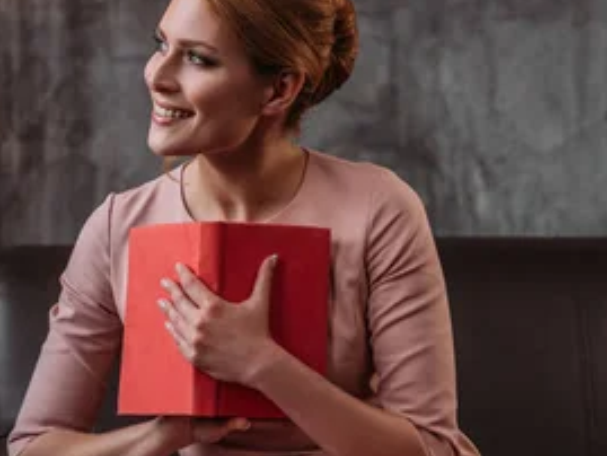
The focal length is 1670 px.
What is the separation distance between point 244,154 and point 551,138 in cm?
125

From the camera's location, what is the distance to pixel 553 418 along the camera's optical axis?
107 inches

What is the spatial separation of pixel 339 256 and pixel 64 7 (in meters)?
1.26

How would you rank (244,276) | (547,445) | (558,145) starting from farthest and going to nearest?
1. (558,145)
2. (547,445)
3. (244,276)

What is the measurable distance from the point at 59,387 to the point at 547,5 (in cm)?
148

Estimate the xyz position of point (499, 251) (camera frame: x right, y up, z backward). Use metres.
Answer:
(0.33, -0.04, -2.82)

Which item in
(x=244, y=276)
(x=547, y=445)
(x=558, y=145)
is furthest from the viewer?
(x=558, y=145)

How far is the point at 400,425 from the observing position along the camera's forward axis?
192 cm

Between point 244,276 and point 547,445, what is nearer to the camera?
point 244,276

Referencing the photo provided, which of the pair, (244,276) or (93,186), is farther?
(93,186)

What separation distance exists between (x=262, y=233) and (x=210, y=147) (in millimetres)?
169

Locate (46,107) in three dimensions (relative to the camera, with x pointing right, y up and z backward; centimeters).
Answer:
(-48, 23, -310)

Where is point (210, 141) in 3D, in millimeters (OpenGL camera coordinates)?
(-109, 103, -1971)

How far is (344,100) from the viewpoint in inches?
125

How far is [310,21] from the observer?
6.44 ft

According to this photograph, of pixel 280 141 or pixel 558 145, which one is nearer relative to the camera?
pixel 280 141

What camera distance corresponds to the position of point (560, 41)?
3194mm

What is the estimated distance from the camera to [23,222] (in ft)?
10.2

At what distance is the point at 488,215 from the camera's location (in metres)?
3.20

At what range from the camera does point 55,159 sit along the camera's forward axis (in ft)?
10.2

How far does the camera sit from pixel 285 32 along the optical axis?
1943 mm

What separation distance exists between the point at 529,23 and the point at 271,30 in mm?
1346

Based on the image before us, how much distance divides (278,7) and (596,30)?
140cm
